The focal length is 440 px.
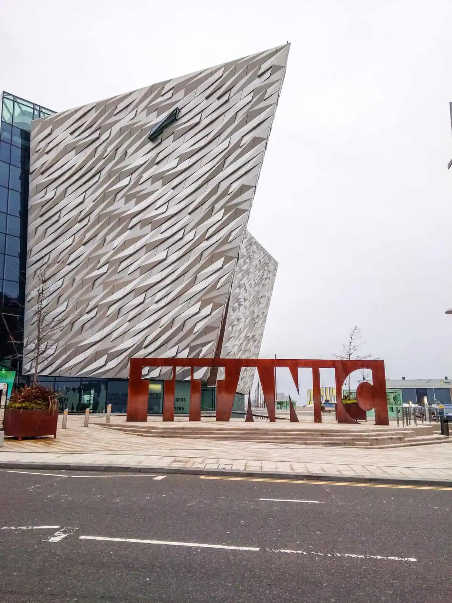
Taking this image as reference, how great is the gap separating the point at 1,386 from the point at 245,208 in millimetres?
22222

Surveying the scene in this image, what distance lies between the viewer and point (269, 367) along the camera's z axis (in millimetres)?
26562

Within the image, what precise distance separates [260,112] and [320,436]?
25739mm

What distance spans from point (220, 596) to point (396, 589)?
1773mm

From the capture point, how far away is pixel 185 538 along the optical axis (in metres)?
5.88

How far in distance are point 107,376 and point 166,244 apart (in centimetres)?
1237

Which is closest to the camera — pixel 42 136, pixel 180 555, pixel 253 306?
pixel 180 555

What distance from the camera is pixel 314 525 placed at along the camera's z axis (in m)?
6.76

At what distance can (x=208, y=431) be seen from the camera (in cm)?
2123

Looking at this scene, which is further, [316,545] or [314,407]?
[314,407]

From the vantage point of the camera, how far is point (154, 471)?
37.5 ft

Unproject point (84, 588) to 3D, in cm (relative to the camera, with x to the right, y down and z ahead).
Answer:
(-136, 276, 427)

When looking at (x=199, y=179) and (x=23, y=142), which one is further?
(x=23, y=142)

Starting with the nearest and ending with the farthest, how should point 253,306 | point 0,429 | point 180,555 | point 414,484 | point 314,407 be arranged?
point 180,555 → point 414,484 → point 0,429 → point 314,407 → point 253,306

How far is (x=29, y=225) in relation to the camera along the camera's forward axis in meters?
43.8

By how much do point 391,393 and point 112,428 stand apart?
29.6 meters

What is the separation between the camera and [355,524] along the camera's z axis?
6.89 m

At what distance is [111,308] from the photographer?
38.8 meters

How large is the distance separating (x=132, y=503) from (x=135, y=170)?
3563 cm

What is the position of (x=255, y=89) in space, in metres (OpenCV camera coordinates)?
(2.36, -16.92, 35.47)

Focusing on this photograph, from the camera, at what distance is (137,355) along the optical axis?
123 ft

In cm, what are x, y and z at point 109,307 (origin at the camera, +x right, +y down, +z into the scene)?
(-1024, 56, 3891)

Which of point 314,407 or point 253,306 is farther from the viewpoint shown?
point 253,306
